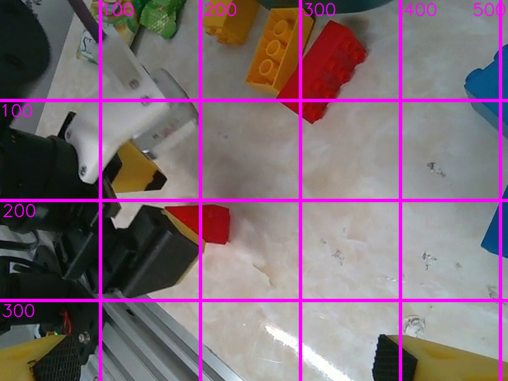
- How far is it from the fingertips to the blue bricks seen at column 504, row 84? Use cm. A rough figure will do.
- My estimate: 19 cm.
